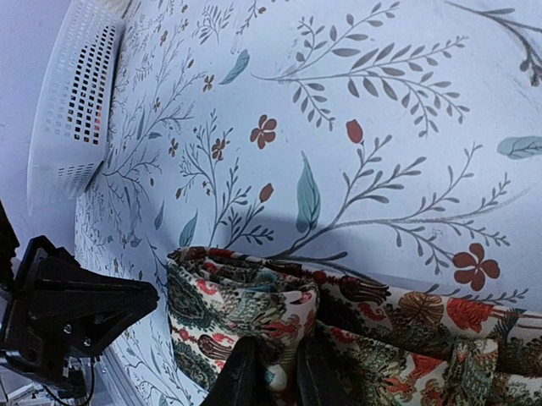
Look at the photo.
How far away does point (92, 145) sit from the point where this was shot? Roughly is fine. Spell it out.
Thirty-one centimetres

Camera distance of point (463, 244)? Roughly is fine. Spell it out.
Seven centimetres

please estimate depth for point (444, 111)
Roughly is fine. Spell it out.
Eight centimetres

